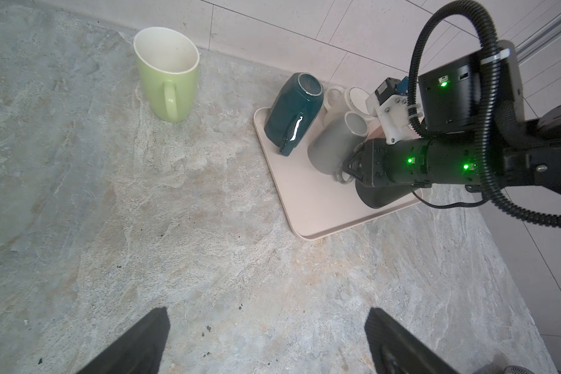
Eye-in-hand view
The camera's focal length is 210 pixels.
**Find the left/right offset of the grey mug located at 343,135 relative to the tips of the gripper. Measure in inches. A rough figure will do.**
The horizontal offset in the image from the tool tip to the grey mug located at 343,135 is 5 inches to the right.

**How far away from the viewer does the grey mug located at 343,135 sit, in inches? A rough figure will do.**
The range from the camera to the grey mug located at 343,135 is 14 inches.

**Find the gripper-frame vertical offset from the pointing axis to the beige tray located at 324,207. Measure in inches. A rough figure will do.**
In gripper coordinates, the vertical correction needed to align with the beige tray located at 324,207 is 5 inches down.

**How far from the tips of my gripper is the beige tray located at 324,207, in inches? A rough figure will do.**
The gap between the jaw tips and the beige tray located at 324,207 is about 13 inches.

